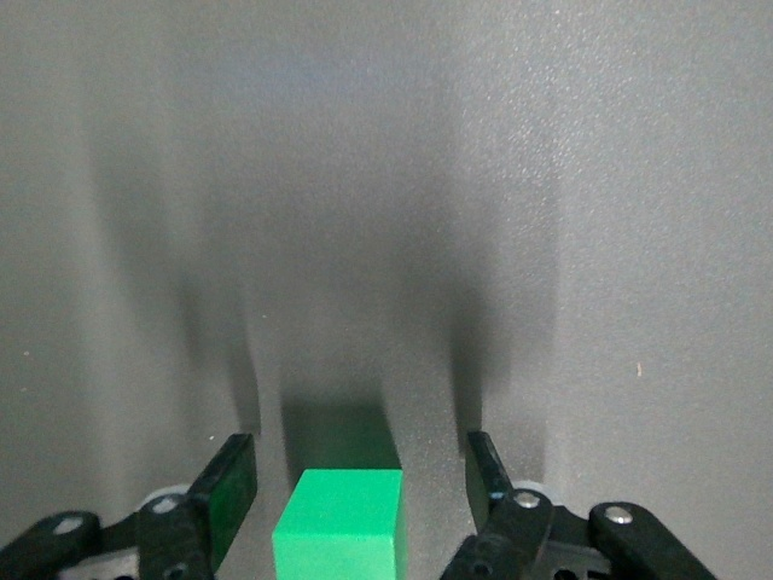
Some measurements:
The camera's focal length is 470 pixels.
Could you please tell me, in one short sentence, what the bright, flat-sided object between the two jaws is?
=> It is a cube-shaped block.
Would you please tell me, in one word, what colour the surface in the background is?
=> Grey
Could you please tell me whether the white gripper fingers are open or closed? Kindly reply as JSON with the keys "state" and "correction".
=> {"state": "open", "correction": "The gripper fingers are black, not white."}
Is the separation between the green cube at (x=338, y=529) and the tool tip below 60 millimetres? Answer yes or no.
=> Yes.
